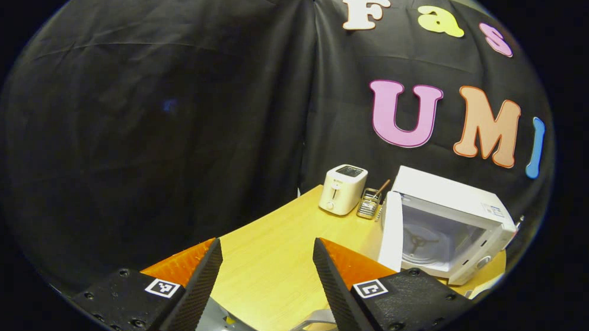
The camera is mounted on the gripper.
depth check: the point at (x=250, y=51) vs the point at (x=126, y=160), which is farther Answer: point at (x=250, y=51)
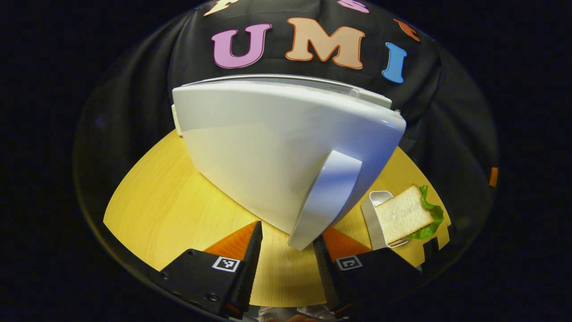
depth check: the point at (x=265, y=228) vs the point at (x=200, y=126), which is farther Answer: point at (x=265, y=228)
